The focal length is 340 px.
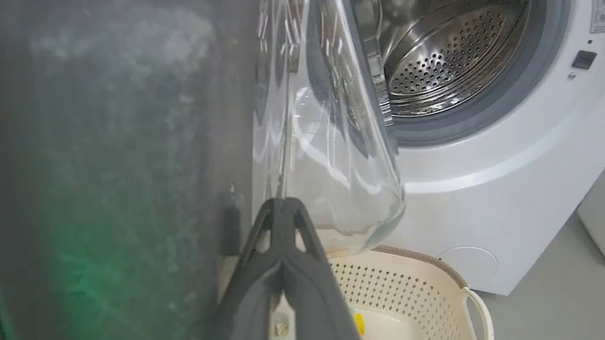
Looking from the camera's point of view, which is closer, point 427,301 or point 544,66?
point 544,66

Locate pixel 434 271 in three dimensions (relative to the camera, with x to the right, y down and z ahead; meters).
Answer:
(0.219, 0.171, 0.564)

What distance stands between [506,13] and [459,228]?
1.384 feet

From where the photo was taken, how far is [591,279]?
758mm

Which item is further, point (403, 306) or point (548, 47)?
point (403, 306)

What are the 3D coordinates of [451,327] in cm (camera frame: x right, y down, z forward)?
(23.6, 25.1, 53.0)

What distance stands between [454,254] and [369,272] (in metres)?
0.166

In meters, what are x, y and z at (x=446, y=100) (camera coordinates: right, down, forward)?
(0.225, -0.110, 0.546)

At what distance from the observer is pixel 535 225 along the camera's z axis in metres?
0.564

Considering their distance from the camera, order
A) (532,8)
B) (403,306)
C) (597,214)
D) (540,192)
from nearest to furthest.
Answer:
(532,8) < (540,192) < (403,306) < (597,214)

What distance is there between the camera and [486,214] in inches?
22.42

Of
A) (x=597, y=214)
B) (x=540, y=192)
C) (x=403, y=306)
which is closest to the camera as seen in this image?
(x=540, y=192)

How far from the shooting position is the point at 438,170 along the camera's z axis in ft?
1.830

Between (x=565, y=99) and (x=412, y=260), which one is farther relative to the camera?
(x=412, y=260)

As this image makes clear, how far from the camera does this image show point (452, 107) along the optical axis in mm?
533

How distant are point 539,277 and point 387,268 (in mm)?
420

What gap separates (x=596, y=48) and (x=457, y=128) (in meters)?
0.188

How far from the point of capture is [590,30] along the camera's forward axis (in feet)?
1.378

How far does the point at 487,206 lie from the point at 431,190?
9.5cm

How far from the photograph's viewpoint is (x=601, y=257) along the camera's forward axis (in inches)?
32.30

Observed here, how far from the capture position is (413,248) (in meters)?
0.636

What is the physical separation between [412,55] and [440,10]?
10.4 centimetres

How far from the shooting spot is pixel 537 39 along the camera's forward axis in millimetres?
441
